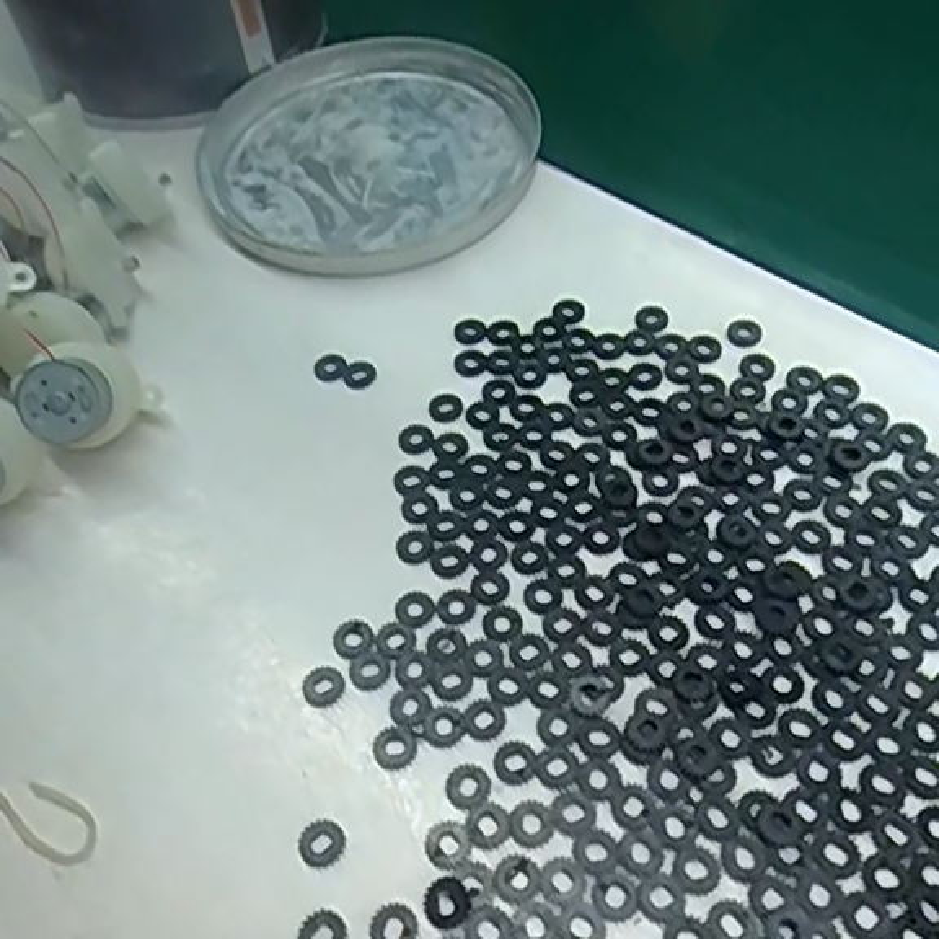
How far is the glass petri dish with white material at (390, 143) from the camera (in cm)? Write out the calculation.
Edge pixels: (195, 156), (538, 156)
Real size ≈ 13.5 cm
Apparent size = 538 - 195 = 343 px
Focal length ≈ 970 px
Distance from the camera = focal length · real size / apparent size = 970 · 13.5 / 343 = 38.2 cm
